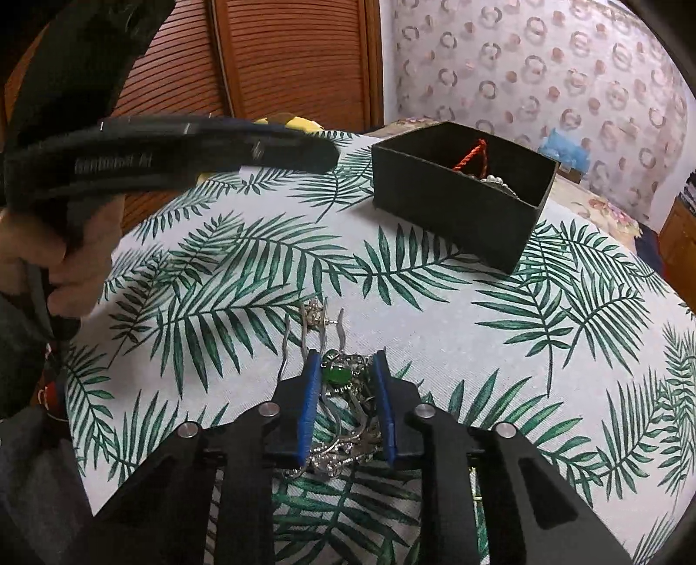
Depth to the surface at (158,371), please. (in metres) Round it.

0.13 m

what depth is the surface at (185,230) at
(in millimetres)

233 mm

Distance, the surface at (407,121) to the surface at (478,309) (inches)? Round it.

54 in

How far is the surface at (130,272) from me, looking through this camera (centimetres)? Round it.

20 cm

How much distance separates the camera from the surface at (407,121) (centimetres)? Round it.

116 cm

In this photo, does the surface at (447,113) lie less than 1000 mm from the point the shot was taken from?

no

